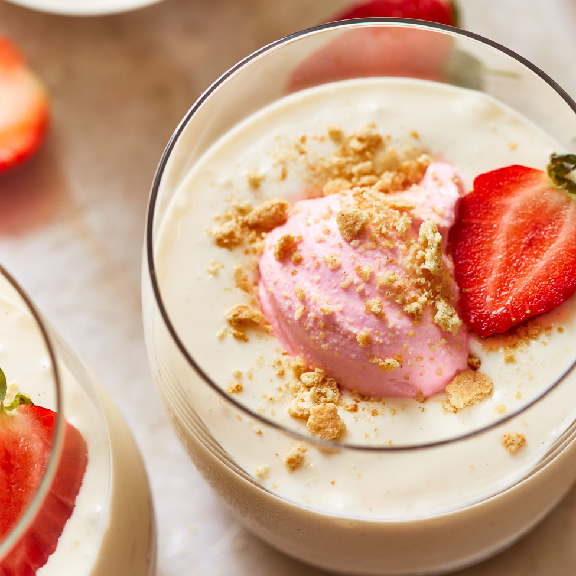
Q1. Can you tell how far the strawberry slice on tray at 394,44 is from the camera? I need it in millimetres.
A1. 308

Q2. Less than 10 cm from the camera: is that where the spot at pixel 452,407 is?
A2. no

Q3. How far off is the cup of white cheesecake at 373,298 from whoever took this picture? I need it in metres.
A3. 0.277

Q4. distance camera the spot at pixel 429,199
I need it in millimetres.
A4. 290

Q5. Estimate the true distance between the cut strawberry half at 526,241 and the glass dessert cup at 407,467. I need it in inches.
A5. 1.9

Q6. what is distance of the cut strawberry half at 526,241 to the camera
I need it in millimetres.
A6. 285

